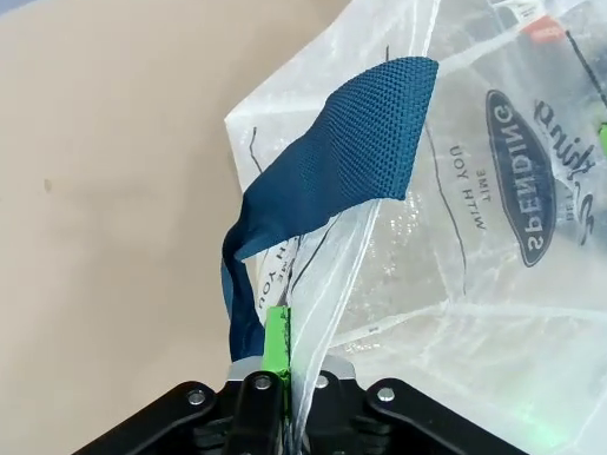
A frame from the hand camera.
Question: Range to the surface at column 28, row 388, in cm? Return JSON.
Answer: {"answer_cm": 33}

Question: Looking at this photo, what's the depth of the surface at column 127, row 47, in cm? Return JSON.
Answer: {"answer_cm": 38}

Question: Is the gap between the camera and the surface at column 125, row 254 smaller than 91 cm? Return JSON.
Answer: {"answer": true}

